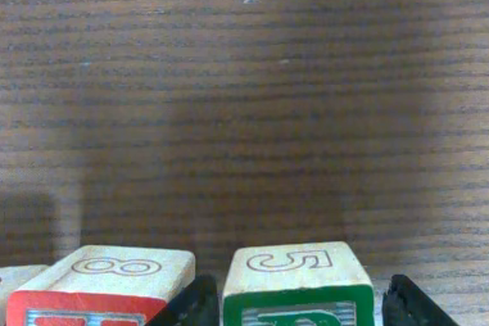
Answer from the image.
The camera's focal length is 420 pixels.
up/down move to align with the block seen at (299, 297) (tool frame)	1.2cm up
